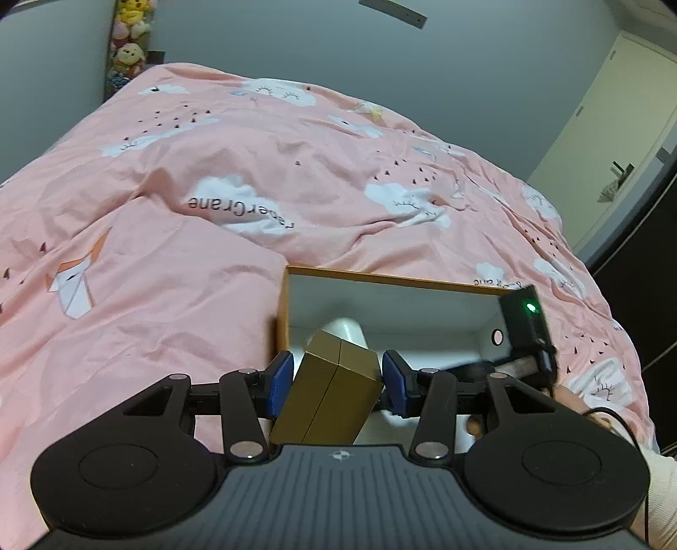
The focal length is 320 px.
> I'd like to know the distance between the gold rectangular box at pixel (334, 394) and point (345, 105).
109.9 cm
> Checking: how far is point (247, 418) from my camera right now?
7.2 cm
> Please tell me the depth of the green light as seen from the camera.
21.6 cm
